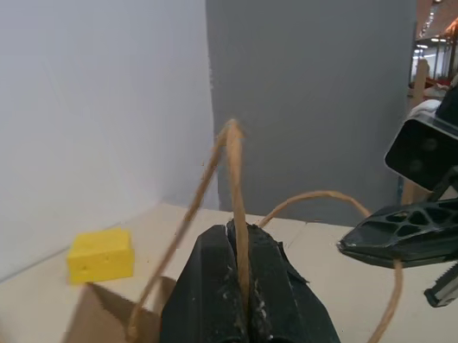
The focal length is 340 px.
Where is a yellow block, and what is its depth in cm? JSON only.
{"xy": [101, 255], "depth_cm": 53.0}
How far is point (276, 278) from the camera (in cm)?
6.6
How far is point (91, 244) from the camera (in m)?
0.56
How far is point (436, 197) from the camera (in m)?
0.18
